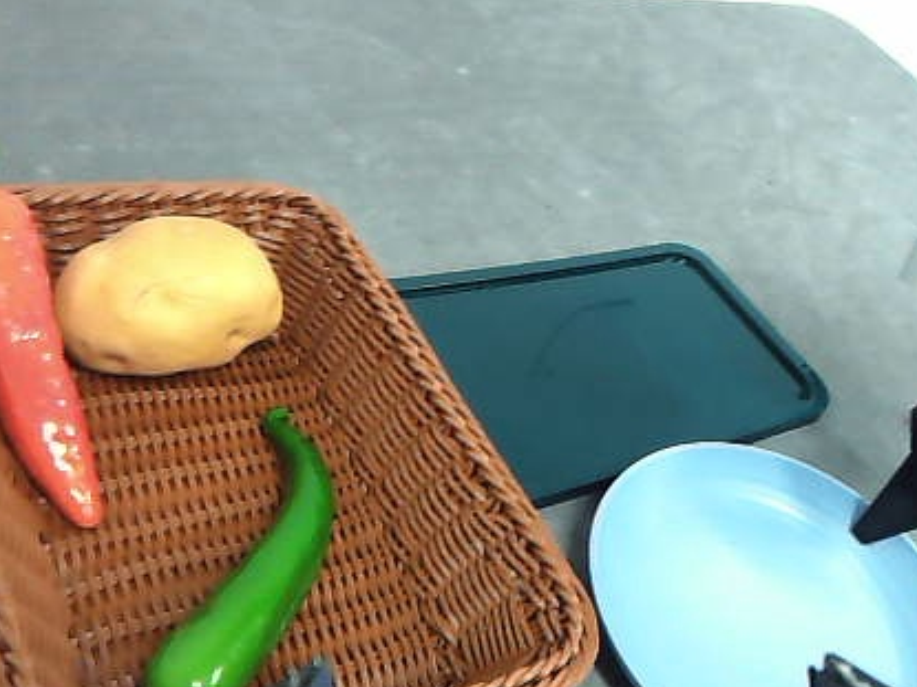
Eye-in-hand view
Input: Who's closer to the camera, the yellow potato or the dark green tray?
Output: the yellow potato
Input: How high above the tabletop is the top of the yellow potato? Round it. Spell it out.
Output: seven centimetres
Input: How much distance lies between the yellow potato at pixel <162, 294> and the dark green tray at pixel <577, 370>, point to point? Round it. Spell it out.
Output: twenty-three centimetres
